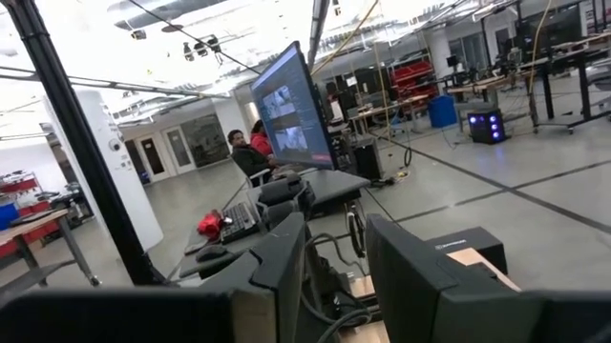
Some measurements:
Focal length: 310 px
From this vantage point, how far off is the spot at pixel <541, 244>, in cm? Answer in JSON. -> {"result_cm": 218.5}
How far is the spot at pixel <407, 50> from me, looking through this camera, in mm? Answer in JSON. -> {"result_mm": 5482}
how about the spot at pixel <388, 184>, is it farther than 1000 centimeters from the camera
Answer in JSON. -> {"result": false}
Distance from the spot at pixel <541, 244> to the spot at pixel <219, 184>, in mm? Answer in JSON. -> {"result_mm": 4652}
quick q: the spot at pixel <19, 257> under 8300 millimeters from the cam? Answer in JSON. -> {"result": true}
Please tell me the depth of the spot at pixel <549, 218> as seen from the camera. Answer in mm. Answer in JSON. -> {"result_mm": 2461}
